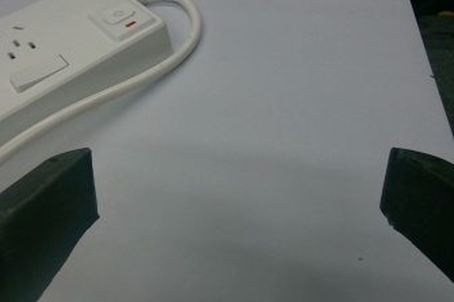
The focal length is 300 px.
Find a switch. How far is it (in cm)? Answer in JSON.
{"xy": [25, 77], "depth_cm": 15.6}
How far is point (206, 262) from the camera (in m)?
0.124
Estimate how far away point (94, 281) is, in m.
0.122
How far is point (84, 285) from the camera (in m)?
0.122
